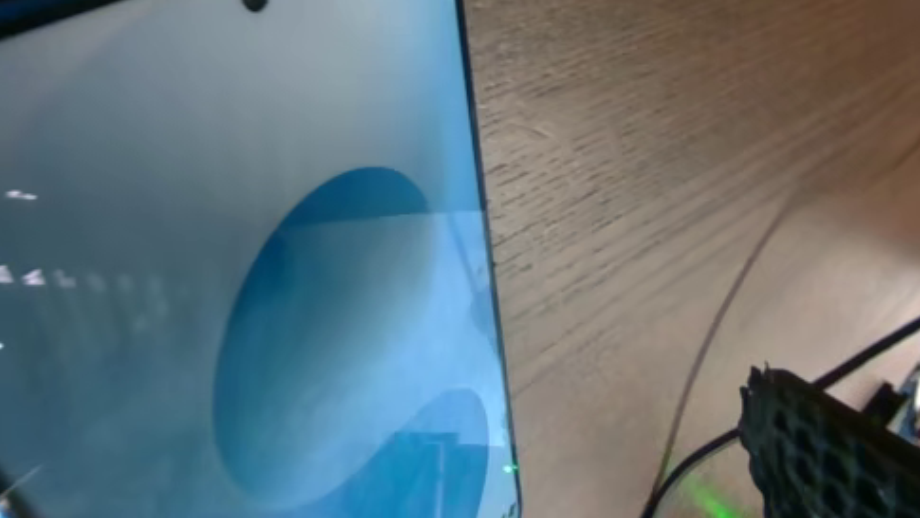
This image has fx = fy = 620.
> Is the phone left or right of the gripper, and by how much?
Left by 3.7 cm.
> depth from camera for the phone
About 7.7 cm.
